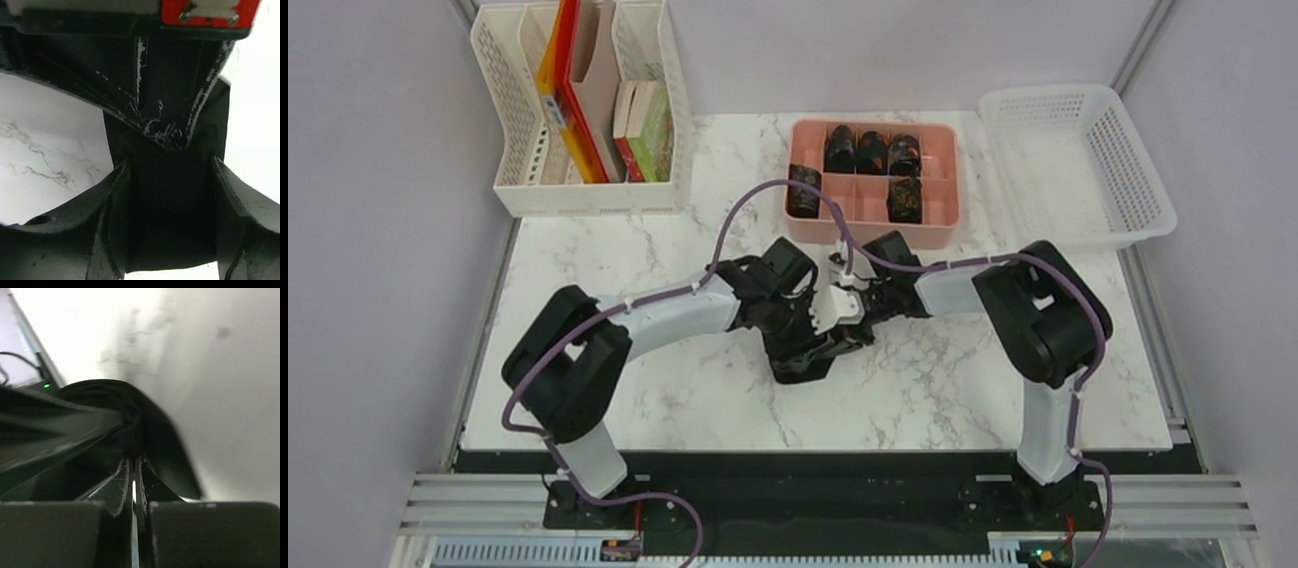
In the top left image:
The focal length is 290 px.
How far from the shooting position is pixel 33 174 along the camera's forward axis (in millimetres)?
176

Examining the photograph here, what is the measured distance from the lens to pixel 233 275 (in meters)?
0.090

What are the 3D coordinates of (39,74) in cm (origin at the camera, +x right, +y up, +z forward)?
(-3.1, 2.0, 9.2)

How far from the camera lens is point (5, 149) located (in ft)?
0.557

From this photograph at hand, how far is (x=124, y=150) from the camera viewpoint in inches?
5.71

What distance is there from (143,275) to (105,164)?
90 mm

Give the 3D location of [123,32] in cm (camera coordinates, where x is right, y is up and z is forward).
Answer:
(-0.3, 2.2, 6.0)

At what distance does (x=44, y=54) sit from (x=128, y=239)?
83 mm

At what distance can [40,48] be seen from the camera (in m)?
0.092

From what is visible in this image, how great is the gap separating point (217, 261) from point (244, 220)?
0.185 ft

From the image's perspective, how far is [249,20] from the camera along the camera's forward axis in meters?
0.057

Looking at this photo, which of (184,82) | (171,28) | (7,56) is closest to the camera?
(171,28)

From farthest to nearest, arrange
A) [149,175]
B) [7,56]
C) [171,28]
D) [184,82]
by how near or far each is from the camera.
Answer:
1. [149,175]
2. [184,82]
3. [7,56]
4. [171,28]

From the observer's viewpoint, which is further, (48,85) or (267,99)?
(267,99)

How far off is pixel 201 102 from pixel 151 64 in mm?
23

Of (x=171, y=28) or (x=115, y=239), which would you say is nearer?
(x=171, y=28)

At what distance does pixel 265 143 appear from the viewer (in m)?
0.168

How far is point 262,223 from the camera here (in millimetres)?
66

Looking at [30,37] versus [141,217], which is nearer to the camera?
[30,37]

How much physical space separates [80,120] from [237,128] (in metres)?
0.089

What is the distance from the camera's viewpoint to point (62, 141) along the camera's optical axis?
0.551ft

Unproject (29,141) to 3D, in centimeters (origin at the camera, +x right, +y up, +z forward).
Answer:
(-6.1, 0.0, 16.8)

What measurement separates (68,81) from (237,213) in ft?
0.226
